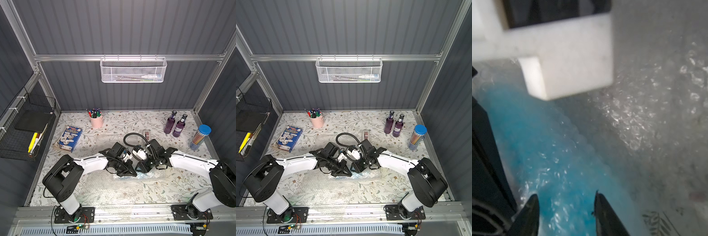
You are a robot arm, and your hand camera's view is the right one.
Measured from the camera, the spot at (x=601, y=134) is 0.146 meters away.
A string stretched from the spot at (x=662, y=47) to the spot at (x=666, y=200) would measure 0.115 meters.
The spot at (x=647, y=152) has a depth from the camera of 0.136 meters.
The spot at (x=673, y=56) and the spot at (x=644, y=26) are 0.034 meters apart.
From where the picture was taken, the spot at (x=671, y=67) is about 0.131 meters away.
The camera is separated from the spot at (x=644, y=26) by 0.136 meters.
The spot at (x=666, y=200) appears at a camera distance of 0.132 meters.
